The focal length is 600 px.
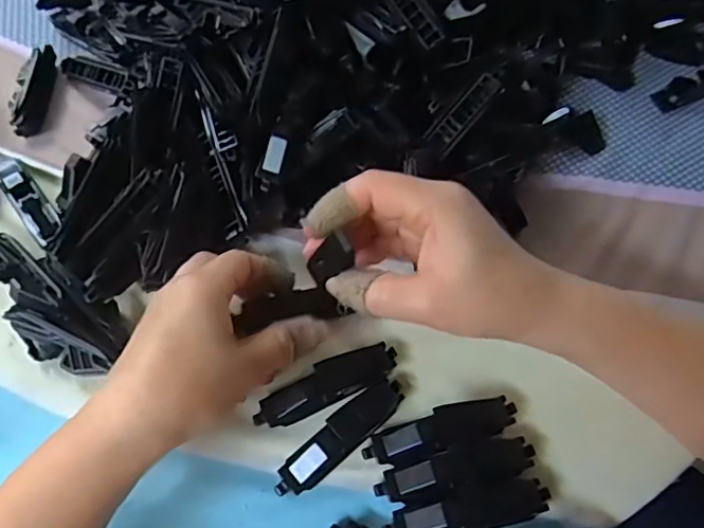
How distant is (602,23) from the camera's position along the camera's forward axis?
17.95 inches

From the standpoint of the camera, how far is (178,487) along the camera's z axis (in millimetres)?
292

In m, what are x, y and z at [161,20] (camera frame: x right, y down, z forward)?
(-0.120, -0.151, 0.379)

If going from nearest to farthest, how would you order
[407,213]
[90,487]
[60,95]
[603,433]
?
[90,487] < [407,213] < [603,433] < [60,95]

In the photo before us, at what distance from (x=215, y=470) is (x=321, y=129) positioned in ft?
0.66

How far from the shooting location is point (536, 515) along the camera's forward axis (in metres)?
0.30

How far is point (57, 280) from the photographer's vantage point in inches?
13.04

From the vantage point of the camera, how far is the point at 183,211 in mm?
337

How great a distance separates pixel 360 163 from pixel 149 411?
19.2 cm

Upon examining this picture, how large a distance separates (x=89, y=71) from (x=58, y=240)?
138mm

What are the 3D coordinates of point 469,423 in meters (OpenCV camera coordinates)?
(0.061, 0.084, 0.312)

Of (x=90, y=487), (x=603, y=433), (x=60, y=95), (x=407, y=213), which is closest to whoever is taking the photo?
(x=90, y=487)

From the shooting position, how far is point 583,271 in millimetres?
378

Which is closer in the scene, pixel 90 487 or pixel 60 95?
pixel 90 487

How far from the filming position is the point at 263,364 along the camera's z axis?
277 millimetres

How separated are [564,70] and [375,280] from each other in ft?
0.93

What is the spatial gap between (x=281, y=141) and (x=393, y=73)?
3.78 inches

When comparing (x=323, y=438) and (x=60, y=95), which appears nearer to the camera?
(x=323, y=438)

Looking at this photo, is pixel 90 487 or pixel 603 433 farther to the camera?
pixel 603 433

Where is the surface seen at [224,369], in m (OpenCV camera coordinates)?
(-0.056, 0.047, 0.262)

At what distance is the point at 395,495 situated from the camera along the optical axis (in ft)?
0.96

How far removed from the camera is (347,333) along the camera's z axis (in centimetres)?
34.4

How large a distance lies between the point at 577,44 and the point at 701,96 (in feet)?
0.33
